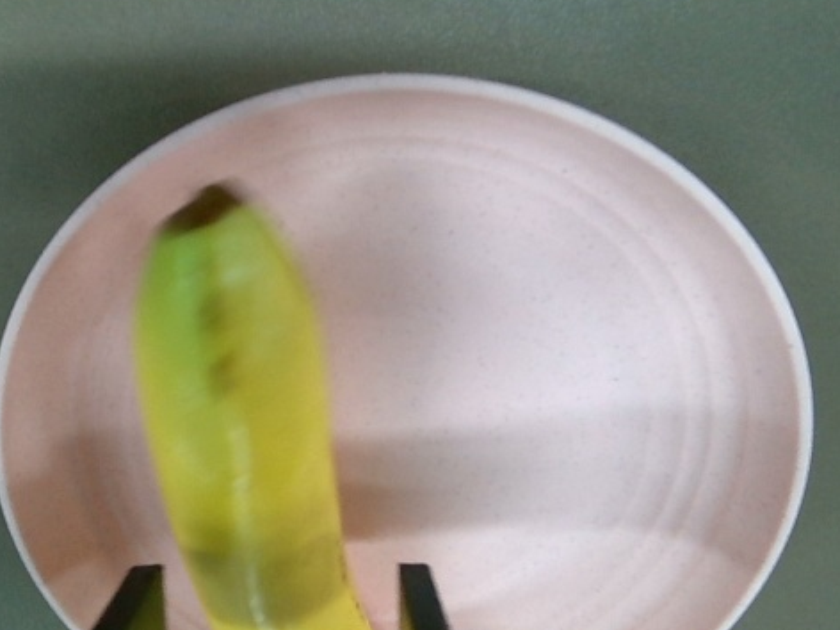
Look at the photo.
sideways move to the banana @ (x=241, y=433) (millimeters): left by 5
sideways move to the pink plate @ (x=552, y=397) (millimeters): right by 70
the pink plate @ (x=552, y=397) forward distance from tips along the gripper's pointing direction (millimeters): 19
fingers-to-banana @ (x=241, y=433) vertical offset, tool frame (millimeters): up by 48
